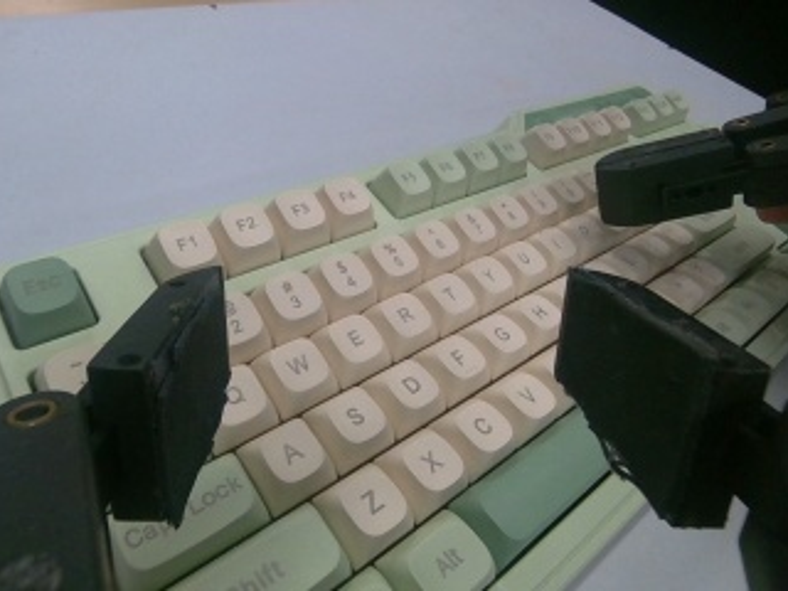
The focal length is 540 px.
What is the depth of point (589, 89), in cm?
38.1
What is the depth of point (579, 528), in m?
0.13
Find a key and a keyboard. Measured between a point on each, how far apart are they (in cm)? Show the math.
Key: at (363, 508), depth ≈ 11.7 cm
Keyboard: at (407, 469), depth ≈ 12.7 cm
Difference across the image ≈ 1.2 cm
Depth difference = 12.7 - 11.7 = 1.0 cm
Total distance = sqrt(difference across the image^2 + depth difference^2) = sqrt(1.2^2 + 1.0^2) = 1.6 cm
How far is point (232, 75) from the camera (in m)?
0.29
